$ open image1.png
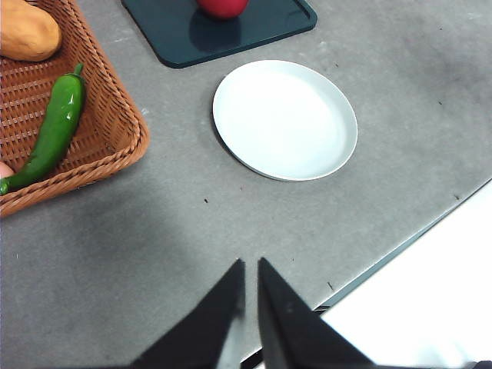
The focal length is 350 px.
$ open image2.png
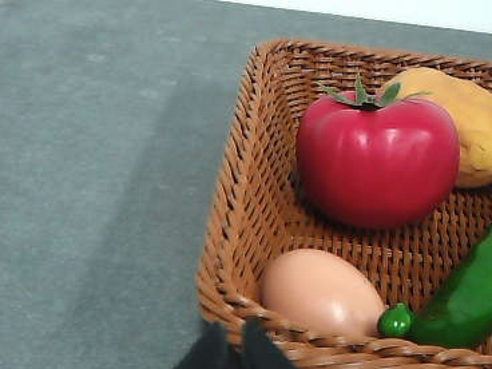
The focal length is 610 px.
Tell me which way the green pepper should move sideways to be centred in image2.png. Left
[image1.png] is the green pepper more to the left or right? Left
